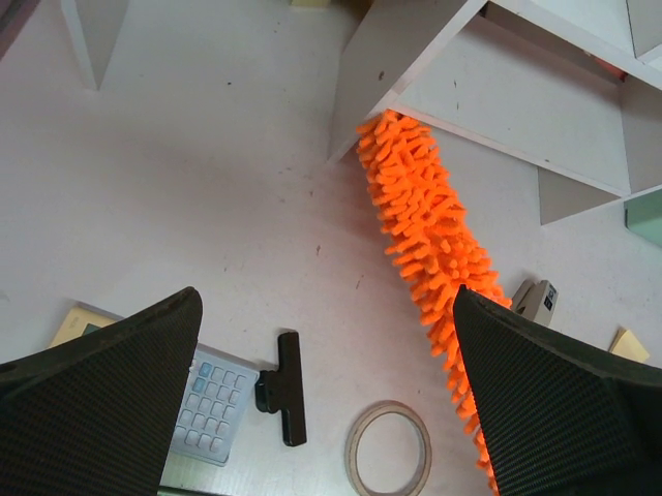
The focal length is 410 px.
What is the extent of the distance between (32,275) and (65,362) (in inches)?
12.16

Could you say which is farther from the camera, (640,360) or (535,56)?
(640,360)

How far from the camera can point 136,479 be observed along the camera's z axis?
0.327 ft

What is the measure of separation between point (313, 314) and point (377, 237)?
0.115 meters

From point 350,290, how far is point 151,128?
0.832 ft

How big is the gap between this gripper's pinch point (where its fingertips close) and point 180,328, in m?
0.051

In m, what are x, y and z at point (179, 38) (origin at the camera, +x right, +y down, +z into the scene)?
(-0.159, -0.220, 0.423)

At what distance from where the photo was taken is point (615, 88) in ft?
1.613

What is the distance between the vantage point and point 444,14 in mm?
270

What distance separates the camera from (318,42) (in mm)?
490

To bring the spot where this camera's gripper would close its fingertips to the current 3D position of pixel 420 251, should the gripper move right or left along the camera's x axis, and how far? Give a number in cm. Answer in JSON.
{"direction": "right", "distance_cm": 7.3}

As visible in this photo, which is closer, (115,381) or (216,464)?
(115,381)

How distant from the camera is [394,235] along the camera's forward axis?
345 millimetres

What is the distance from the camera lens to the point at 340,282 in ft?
1.394

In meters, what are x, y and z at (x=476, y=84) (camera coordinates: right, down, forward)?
(0.142, -0.160, 0.395)

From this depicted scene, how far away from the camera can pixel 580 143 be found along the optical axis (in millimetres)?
436

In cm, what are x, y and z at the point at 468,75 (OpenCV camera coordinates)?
(13.3, -16.8, 39.4)

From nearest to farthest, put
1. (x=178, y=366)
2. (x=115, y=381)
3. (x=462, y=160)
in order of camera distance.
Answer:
(x=115, y=381)
(x=178, y=366)
(x=462, y=160)

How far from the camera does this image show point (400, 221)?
0.338 metres

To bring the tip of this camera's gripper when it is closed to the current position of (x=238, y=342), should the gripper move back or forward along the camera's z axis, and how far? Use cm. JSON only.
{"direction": "forward", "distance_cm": 22.3}

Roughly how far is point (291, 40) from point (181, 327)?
1.441 ft

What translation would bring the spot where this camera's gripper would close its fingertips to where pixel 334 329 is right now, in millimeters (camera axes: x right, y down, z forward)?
(5, 64, 261)

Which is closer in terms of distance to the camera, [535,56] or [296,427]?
[296,427]

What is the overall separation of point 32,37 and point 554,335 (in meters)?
0.476

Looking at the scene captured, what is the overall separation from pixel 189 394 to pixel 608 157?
49.5cm

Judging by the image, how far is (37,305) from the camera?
1.054 feet

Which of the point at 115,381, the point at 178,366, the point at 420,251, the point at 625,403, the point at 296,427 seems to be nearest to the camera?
the point at 625,403
